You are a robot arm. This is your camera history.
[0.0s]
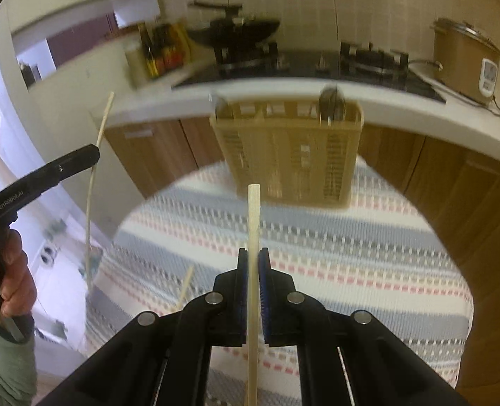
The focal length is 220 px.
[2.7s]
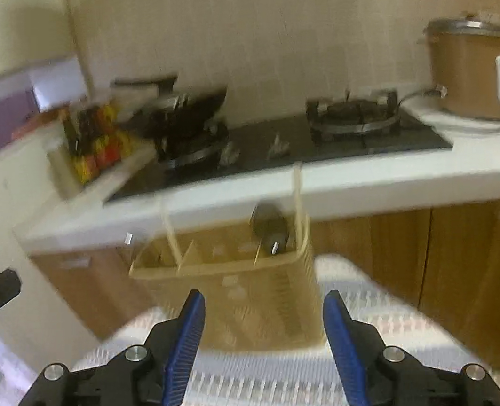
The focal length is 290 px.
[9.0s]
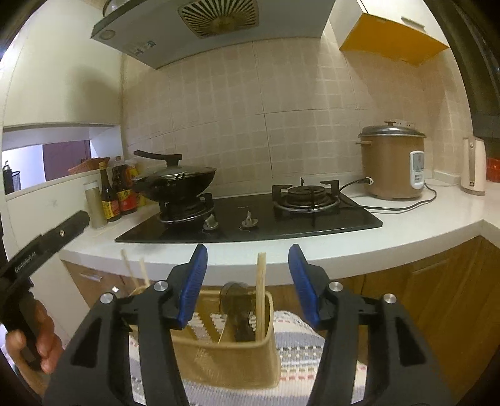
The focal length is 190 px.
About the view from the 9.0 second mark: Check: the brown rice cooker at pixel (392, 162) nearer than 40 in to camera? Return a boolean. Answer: True
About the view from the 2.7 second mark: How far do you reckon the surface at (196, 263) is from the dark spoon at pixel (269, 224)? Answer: 4.3 in.
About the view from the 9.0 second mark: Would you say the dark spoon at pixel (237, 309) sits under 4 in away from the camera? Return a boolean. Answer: False
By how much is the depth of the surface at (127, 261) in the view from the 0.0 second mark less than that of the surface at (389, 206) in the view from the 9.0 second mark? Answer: 5.5 in.
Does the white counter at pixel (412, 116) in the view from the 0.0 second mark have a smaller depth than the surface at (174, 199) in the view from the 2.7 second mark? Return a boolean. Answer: True
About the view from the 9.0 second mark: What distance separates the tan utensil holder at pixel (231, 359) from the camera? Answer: 5.5 in.
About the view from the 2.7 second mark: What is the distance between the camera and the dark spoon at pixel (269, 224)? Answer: 11.2 in.
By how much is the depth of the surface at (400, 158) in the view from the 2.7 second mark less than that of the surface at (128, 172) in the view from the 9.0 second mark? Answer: 17.2 in.
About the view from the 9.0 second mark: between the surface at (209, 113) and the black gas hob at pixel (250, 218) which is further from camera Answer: The surface at (209, 113).
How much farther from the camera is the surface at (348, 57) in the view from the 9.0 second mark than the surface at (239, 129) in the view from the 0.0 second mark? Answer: 15.9 in.
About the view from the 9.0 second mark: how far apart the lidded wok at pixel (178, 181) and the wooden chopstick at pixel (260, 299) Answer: 17.0 in.
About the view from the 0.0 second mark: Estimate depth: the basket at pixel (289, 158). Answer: 10.4 in.
